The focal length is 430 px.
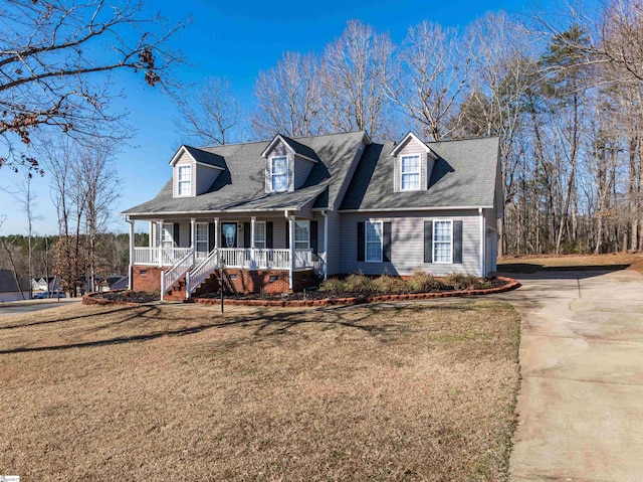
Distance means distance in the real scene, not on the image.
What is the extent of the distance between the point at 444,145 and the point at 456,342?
1249 cm

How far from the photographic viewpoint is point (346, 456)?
157 inches

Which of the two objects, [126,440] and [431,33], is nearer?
[126,440]

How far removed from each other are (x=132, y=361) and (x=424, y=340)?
549cm

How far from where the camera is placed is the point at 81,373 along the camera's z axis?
7.29m

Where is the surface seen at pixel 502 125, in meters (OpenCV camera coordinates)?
(13.64, -8.69, 32.22)

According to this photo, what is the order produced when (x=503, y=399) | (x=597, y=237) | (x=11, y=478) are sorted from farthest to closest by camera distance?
(x=597, y=237) → (x=503, y=399) → (x=11, y=478)

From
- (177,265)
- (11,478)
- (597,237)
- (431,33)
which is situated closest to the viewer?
(11,478)

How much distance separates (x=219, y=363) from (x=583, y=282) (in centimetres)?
1407

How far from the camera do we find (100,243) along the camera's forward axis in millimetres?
36781

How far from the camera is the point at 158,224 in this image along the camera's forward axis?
67.7 feet

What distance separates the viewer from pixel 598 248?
31953 millimetres

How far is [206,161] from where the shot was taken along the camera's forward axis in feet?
64.7

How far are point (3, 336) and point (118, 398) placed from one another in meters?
7.21

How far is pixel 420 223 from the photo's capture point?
16.2m

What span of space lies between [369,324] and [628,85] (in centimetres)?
799

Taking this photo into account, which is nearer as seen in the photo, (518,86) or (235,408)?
(235,408)

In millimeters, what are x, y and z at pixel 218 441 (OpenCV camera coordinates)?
(-1065, 2067, 4430)

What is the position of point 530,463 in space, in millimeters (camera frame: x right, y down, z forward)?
(1835, 1945, 3754)

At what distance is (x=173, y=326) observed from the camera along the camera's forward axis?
35.6 ft

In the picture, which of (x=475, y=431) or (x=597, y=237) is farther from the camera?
(x=597, y=237)

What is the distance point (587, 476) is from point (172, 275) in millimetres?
14291

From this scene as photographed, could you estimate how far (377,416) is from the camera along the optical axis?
4.88 m
